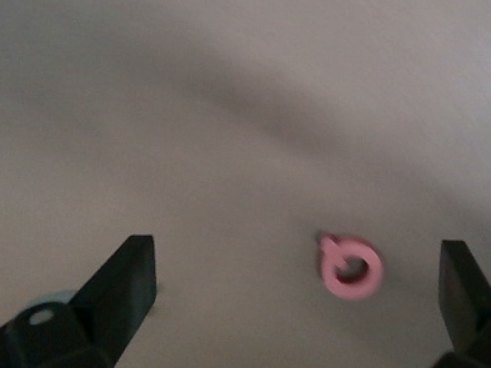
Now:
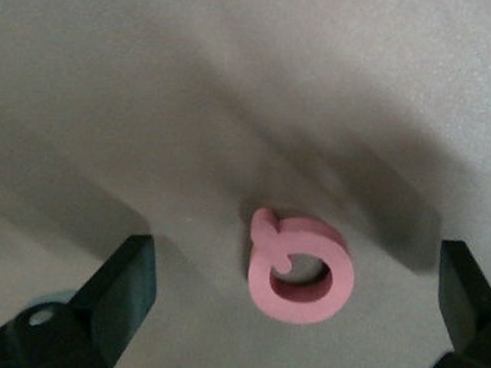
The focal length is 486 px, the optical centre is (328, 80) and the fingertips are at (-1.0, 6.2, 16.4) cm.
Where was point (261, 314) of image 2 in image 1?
[335, 297]
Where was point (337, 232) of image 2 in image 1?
[368, 240]
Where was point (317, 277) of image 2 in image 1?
[362, 268]
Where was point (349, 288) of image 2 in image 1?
[380, 270]
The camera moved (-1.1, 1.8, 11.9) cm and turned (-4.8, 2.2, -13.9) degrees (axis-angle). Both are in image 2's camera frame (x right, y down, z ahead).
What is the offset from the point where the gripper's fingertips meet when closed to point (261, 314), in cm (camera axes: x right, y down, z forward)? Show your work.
Same point in image 1: (335, 297)
Lens distortion: small
Corrected for the turn = (335, 297) rotated by (4.8, -2.2, 13.9) degrees = (271, 244)
Parallax in y = 244 - 314 = -70 px
Pixels from centre = 244 - 80 = 164 px
Depth = (focal length · move down - pixels from centre · move ahead) / parallax = (486 · 1.8 - 164 · 11.9) / (-70) = (874.8 - 1951.6) / (-70) = -1076.8 / (-70) = 15.4 cm
Right of the camera = (x - centre x) · depth / focal length = (261 - 328) · 15.4 / 486 = -2.1 cm
Down from the camera = (y - centre y) · depth / focal length = (314 - 80) · 15.4 / 486 = 7.4 cm
From the fingertips = (right, down, depth) - fingertips = (-2.1, 7.4, 15.4) - (-1.0, 6.2, 16.4) = (-1.1, 1.2, -1.0) cm
Between the fingers? maybe
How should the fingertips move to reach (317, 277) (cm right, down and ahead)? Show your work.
Same point in image 1: (362, 268)
Lens distortion: small
Corrected for the turn = (362, 268) rotated by (4.8, -2.2, 13.9) degrees = (303, 223)
Parallax in y = 223 - 277 = -54 px
Pixels from centre = 223 - 80 = 143 px
Depth = (focal length · move down - pixels from centre · move ahead) / parallax = (486 · 1.8 - 143 · 11.9) / (-54) = (874.8 - 1701.7) / (-54) = -826.9 / (-54) = 15.3 cm
Right of the camera = (x - centre x) · depth / focal length = (317 - 328) · 15.3 / 486 = -0.3 cm
Down from the camera = (y - centre y) · depth / focal length = (277 - 80) · 15.3 / 486 = 6.2 cm
From the fingertips = (right, down, depth) - fingertips = (-0.3, 6.2, 15.3) - (-1.0, 6.2, 16.4) = (0.7, 0.0, -1.1) cm
Between the fingers? yes
